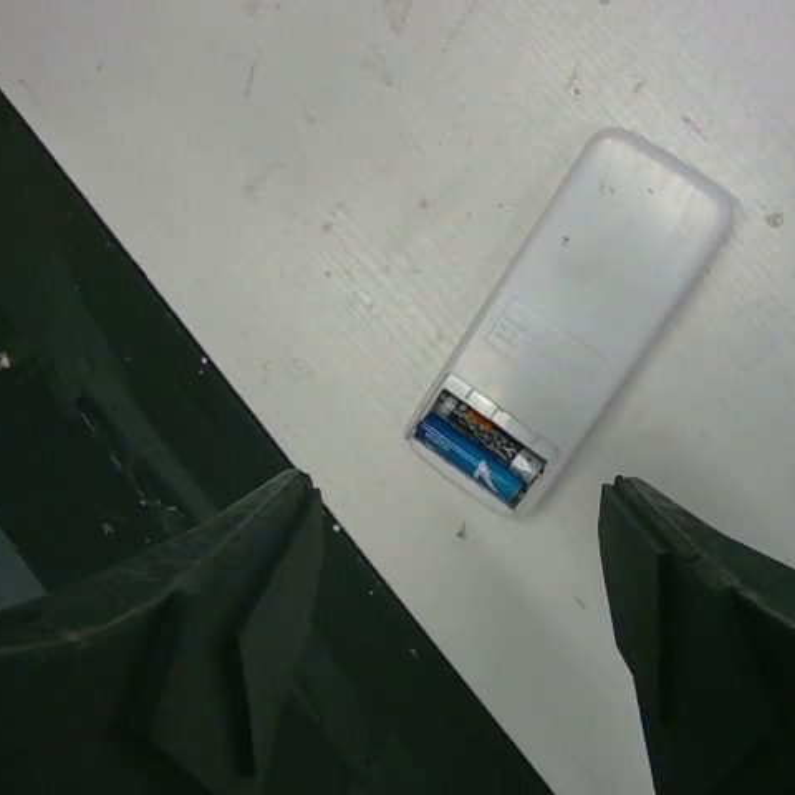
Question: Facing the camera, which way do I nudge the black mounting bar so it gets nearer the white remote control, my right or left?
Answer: left

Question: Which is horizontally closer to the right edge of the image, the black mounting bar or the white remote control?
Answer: the white remote control

